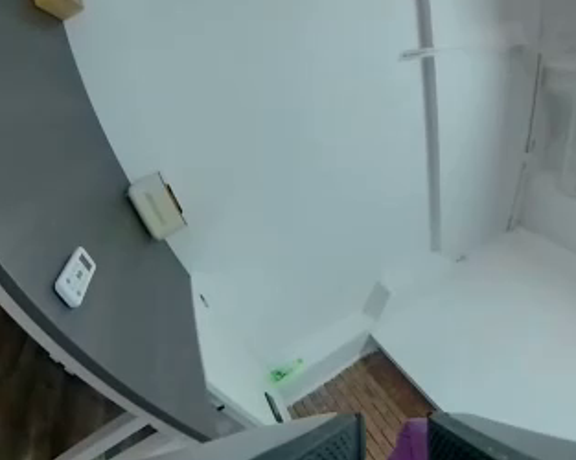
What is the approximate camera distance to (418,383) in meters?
1.225

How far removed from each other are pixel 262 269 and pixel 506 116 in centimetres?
173.4

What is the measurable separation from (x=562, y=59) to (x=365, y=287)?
81.06 inches

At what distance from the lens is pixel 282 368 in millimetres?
1537

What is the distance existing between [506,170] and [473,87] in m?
0.725

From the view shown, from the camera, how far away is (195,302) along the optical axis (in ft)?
3.590

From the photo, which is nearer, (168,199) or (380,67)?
(168,199)

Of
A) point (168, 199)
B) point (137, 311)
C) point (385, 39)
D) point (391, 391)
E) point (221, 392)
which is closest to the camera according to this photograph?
point (137, 311)

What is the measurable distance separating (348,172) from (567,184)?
1.721 meters

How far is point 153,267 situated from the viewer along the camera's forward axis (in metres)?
0.875

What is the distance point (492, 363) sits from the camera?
43.99 inches

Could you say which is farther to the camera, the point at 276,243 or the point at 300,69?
the point at 276,243

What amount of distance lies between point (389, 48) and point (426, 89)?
284 millimetres

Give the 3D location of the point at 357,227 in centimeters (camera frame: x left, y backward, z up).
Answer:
(-35.7, -143.1, 2.0)

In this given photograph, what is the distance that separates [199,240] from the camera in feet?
3.940

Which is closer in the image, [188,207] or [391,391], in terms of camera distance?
[188,207]

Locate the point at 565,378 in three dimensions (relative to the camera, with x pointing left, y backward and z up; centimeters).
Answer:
(-141.5, -83.1, -75.8)

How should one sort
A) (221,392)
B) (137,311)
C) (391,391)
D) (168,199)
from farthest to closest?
(391,391) → (168,199) → (221,392) → (137,311)

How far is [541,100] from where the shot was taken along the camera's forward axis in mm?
1379

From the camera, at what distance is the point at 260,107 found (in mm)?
1082

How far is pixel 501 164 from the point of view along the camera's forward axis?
152.5 centimetres

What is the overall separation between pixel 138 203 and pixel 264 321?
0.839 metres

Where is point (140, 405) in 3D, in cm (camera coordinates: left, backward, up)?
(27.5, -43.1, -28.3)
